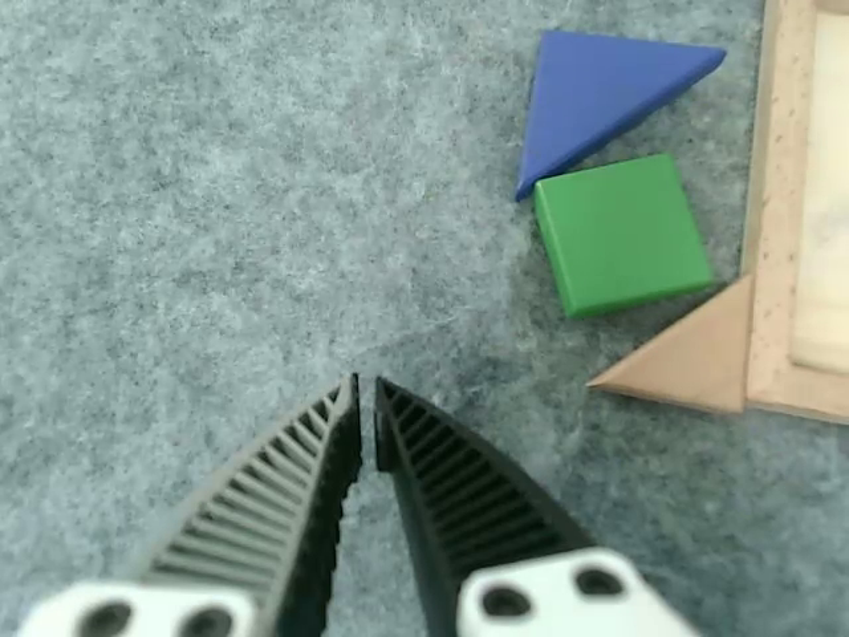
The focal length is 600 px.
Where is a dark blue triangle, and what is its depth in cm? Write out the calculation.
Location: (604, 93)
Edge pixels: (558, 30), (624, 131)
Span in the image = sqrt((624 - 558)**2 + (131 - 30)**2) = 121 px
Physical span ~ 3.3 cm
Depth = focal length * physical span / span in the image = 600 * 3.3 / 121 = 16.4 cm
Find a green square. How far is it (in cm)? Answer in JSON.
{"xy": [622, 235], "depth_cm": 14.6}
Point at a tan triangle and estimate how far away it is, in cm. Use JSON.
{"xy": [690, 362], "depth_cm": 13.9}
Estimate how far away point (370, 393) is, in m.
0.151
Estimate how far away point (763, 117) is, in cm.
15.7
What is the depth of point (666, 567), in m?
0.138
